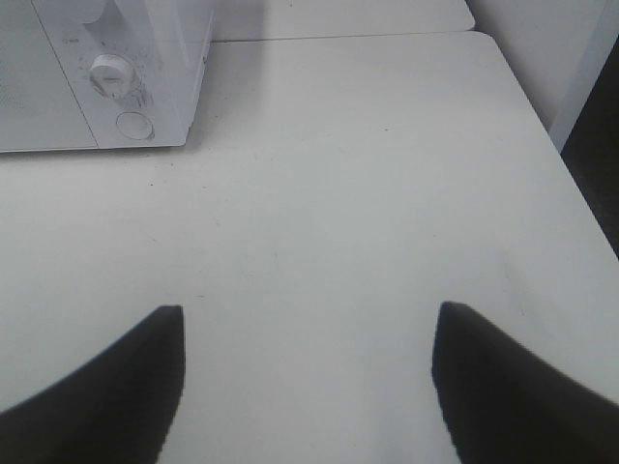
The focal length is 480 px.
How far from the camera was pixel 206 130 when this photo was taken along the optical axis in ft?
1.849

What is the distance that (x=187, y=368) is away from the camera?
0.372 meters

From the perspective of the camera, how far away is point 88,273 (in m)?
0.433

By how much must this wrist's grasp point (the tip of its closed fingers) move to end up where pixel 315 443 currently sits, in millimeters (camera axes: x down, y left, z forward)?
(126, -4, 213)

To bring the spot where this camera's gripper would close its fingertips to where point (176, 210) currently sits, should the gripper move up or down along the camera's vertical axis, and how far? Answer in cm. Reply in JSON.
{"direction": "up", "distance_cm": 3.5}

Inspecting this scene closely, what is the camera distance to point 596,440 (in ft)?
0.212

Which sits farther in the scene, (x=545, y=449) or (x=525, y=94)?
(x=525, y=94)

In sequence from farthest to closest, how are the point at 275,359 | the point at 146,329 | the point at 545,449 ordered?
1. the point at 275,359
2. the point at 146,329
3. the point at 545,449

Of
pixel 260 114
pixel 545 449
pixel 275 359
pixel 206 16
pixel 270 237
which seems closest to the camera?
pixel 545 449

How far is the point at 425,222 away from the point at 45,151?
42.1cm

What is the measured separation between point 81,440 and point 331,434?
0.982 feet

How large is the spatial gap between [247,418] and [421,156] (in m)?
0.319

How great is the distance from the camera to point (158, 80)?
459mm

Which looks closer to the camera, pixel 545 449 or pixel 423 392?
pixel 545 449

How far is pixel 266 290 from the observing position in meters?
0.415

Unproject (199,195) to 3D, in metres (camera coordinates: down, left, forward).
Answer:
(-0.018, 0.112, 0.493)

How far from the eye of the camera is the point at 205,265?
0.435 m

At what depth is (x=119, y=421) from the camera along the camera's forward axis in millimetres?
81

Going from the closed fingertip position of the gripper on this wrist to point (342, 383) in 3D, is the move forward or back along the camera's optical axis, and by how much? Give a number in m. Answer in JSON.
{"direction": "forward", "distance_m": 0.239}

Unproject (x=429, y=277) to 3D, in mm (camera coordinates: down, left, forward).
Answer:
(56, -105, 419)

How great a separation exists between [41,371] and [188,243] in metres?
0.153

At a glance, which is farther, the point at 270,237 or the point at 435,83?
the point at 435,83

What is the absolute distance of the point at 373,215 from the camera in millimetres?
468

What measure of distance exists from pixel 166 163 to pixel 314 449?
331 millimetres

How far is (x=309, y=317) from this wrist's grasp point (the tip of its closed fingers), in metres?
0.281

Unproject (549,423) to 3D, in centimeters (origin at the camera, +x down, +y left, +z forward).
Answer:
(3.1, -3.5, 7.1)

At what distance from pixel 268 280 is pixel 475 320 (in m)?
0.326
